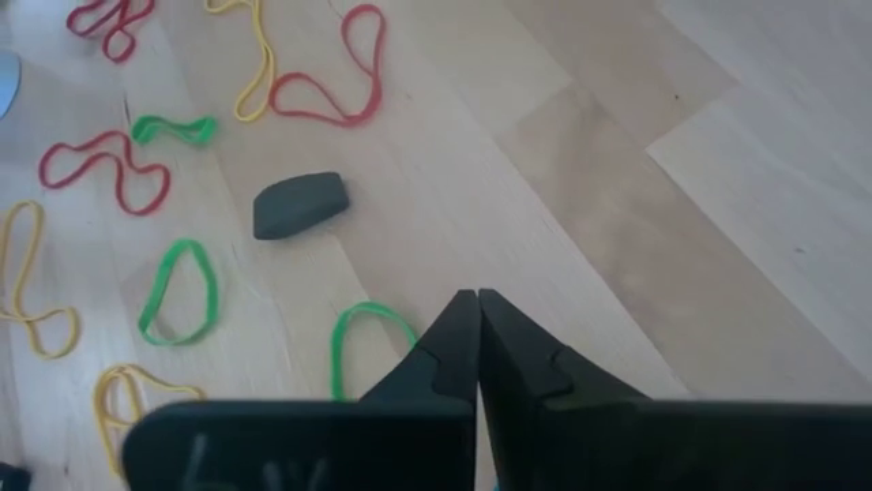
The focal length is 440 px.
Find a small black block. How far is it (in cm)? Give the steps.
Location: (307, 198)
Edges: (254, 220), (343, 187)
Size in pixels = sqrt((343 - 254)^2 + (220 - 187)^2) = 95 px
Real size ≈ 4.9 cm
Distance = focal length * real size / size in pixels = 440 * 4.9 / 95 = 22.7 cm
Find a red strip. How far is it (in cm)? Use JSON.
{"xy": [153, 168], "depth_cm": 29.1}
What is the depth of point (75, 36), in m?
0.369
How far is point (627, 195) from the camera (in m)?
0.187
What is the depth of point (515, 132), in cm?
21.2
